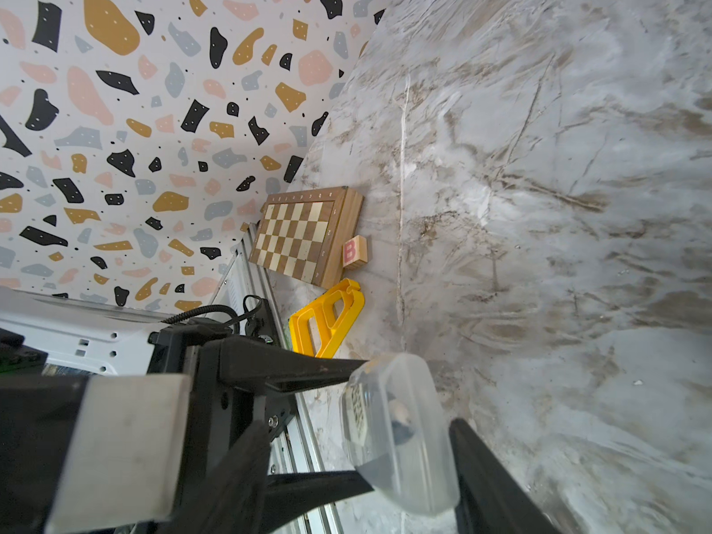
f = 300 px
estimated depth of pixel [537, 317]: 207 mm
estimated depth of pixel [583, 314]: 189 mm
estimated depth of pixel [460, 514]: 86 mm
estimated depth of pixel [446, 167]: 299 mm
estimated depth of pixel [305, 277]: 385 mm
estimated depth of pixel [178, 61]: 465 mm
